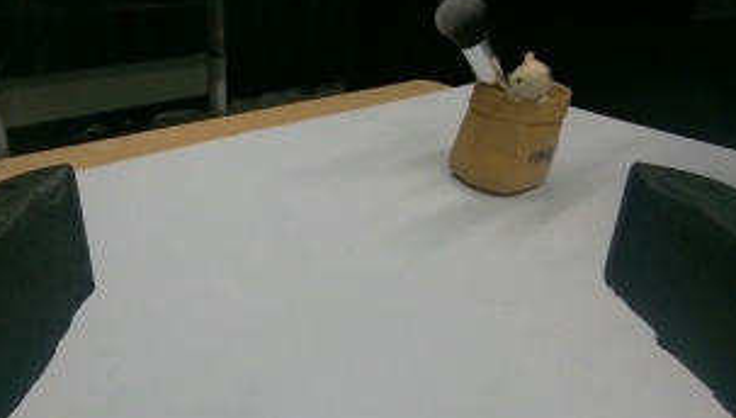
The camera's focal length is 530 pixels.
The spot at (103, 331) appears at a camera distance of twenty-four centimetres.
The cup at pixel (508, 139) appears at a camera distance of forty-one centimetres.
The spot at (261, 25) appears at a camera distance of two hundred twenty-six centimetres.
